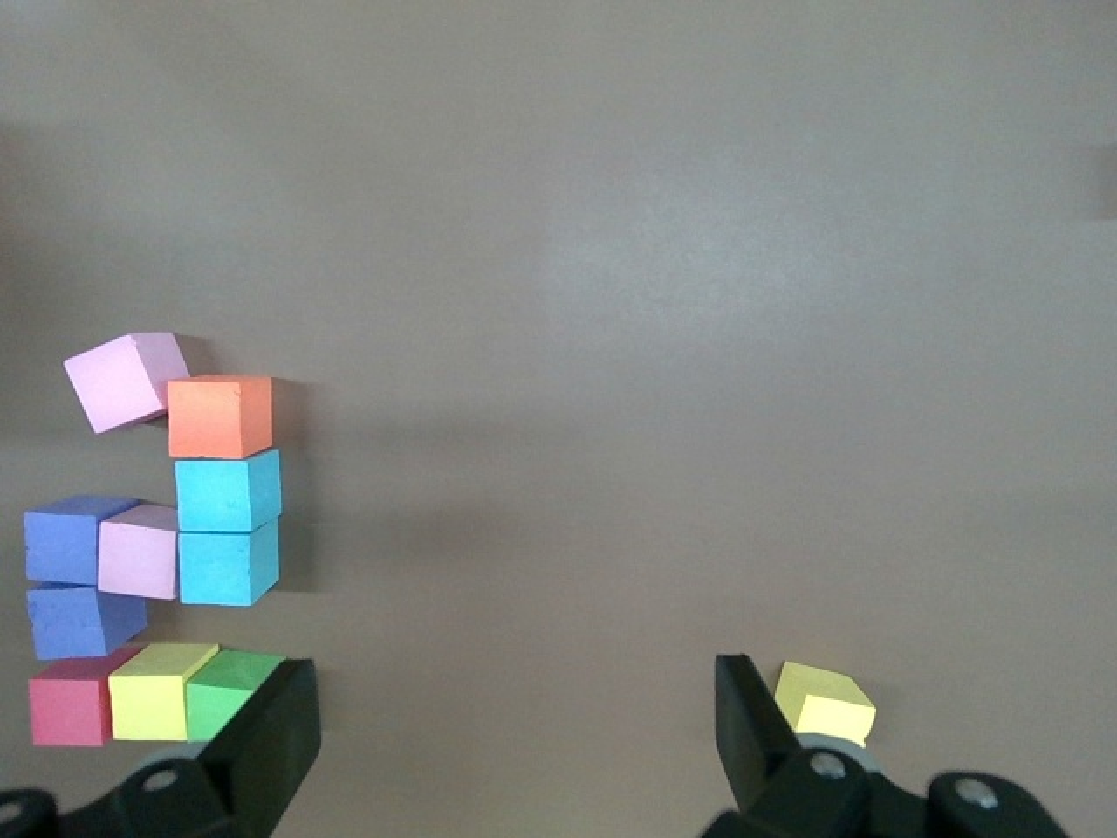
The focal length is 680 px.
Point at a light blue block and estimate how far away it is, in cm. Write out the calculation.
Location: (227, 496)
Edges: (227, 461), (232, 531)
Apparent size = sqrt((232 - 227)^2 + (531 - 461)^2) = 70 px
Physical size: about 5.8 cm
Depth = focal length * physical size / apparent size = 680 * 5.8 / 70 = 56.3 cm
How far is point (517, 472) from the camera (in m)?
0.60
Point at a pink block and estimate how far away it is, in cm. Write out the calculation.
Location: (123, 376)
Edges: (114, 339), (148, 418)
Apparent size = sqrt((148 - 114)^2 + (418 - 339)^2) = 86 px
Physical size: about 6.5 cm
Depth = focal length * physical size / apparent size = 680 * 6.5 / 86 = 51.4 cm
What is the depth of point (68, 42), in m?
0.56
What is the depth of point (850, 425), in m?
0.59
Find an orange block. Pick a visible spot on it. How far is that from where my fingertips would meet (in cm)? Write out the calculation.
Where the fingertips would meet: pixel (517, 667), depth: about 16.4 cm
Orange block: pixel (219, 414), depth: about 53.7 cm
Forward = object depth - fingertip depth = 53.7 - 16.4 = 37.3 cm
Right of the fingertips: about -26.3 cm
Down from the fingertips: about -6.5 cm
Distance = sqrt(forward^2 + right^2 + down^2) = sqrt(37.3^2 + (-26.3)^2 + (-6.5)^2) = 46.1 cm
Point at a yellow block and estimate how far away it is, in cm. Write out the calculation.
Location: (149, 685)
Edges: (164, 645), (164, 739)
Apparent size = 739 - 645 = 94 px
Physical size: about 8.1 cm
Depth = focal length * physical size / apparent size = 680 * 8.1 / 94 = 58.6 cm
